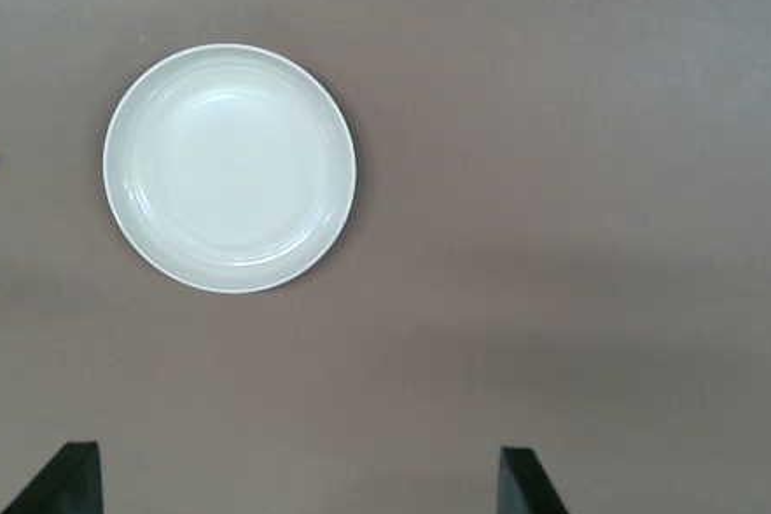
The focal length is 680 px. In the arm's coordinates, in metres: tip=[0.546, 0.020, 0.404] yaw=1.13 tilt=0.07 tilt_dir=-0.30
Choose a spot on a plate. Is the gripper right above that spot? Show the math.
Plate: at (231, 170)
Spot straight below the gripper: (327, 199)
Error right in the picture ≈ -0.079 m
Error up in the picture ≈ 0.024 m
Picture right, in the arm's axes = (cos(yaw), sin(yaw)) = (cos(1.13), sin(1.13)) = (0.427, 0.904)
Picture up, in the arm's axes = (-sin(yaw), cos(yaw)) = (-0.904, 0.427)
Move = error right × picture right + error up × picture up = -0.079 × (0.427, 0.904) + 0.024 × (-0.904, 0.427) = (-0.055, -0.061) m
New position = tip + move = (0.546, 0.020) + (-0.055, -0.061) = (0.491, -0.041) m
Distance to move = √((-0.055)² + (-0.061)²) = 0.082 m
Lined up (within 0.02 m)? 0.082 ≥ 0.02, so no
